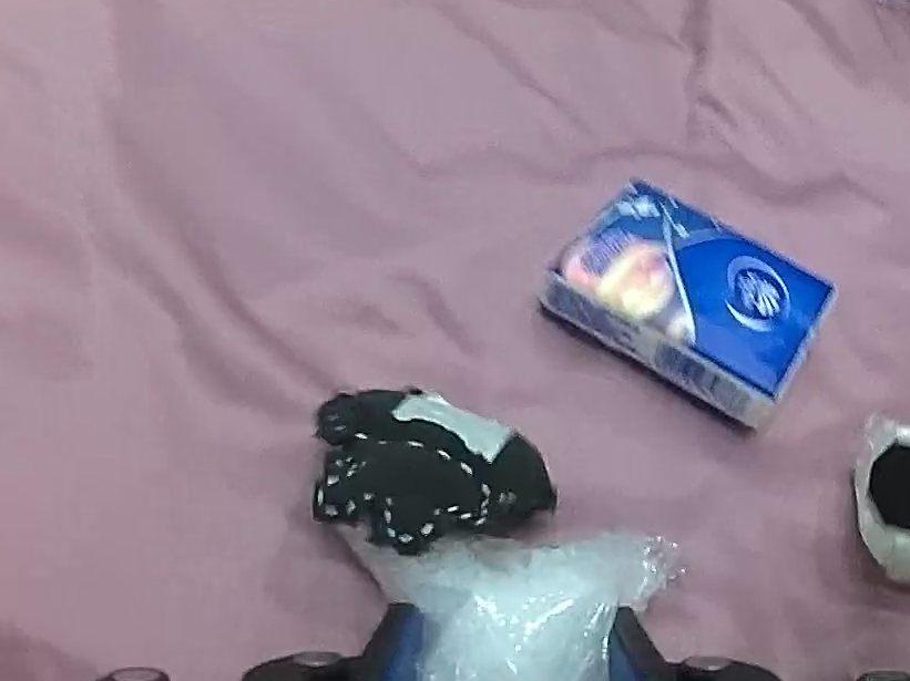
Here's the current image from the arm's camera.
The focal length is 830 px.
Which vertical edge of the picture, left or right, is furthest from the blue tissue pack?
left
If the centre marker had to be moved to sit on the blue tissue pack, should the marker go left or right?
right
